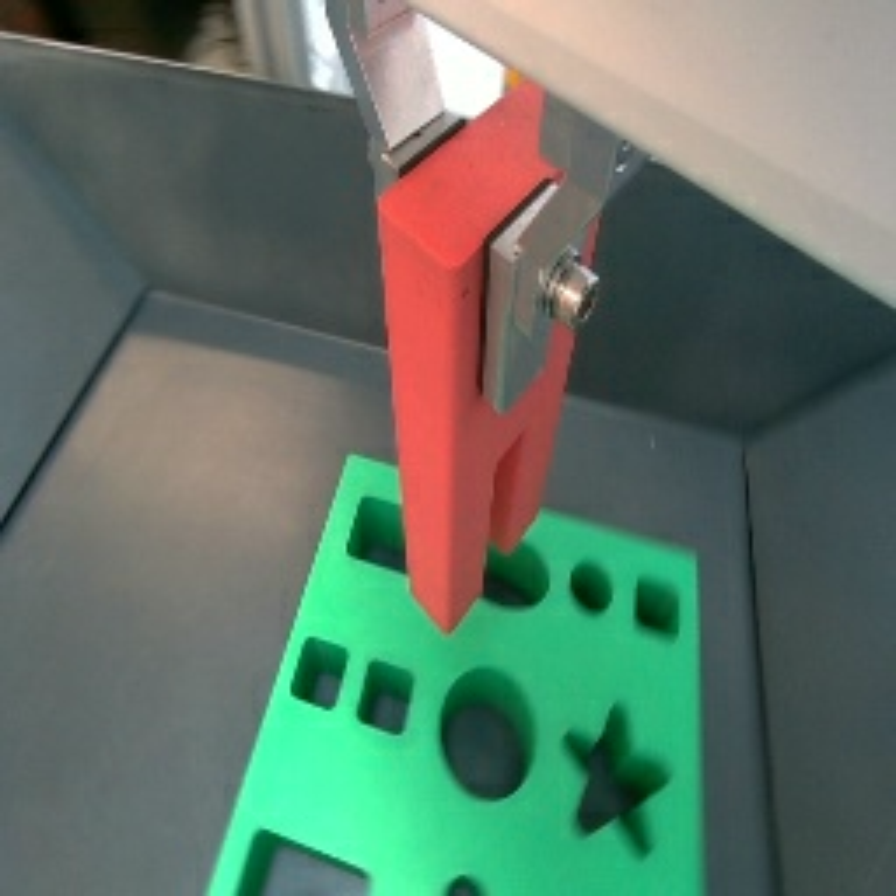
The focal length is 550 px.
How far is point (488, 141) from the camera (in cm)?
12.6
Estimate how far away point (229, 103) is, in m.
0.390
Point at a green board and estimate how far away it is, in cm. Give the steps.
Pixel: (547, 743)
Endpoints: (278, 677), (698, 677)
Apparent span = 698 - 278 = 420 px
Real span: about 23.5 cm
Depth = focal length * real span / apparent span = 550 * 23.5 / 420 = 30.8 cm
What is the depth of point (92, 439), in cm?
43.0
